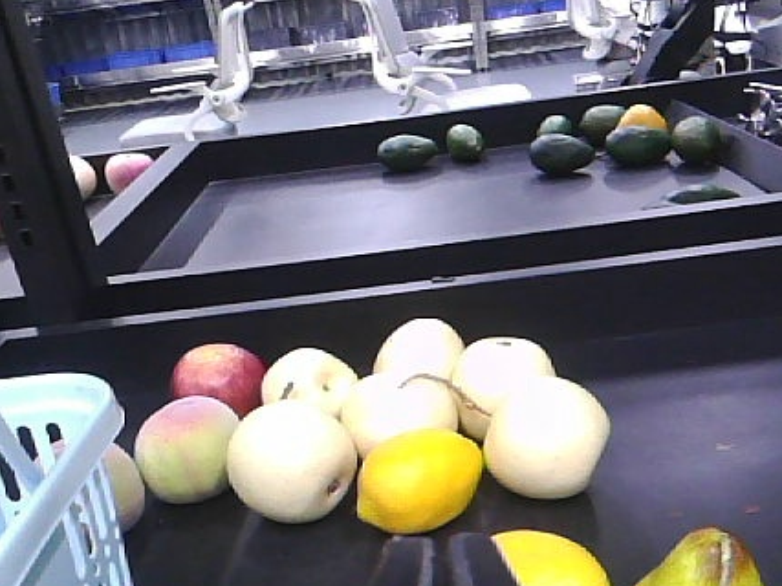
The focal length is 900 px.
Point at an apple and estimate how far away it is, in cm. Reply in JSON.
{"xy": [288, 453], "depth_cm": 59.3}
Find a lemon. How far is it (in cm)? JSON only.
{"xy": [420, 478], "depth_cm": 57.0}
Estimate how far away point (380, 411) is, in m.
0.636
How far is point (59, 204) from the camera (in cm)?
84.0
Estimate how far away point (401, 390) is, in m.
0.644
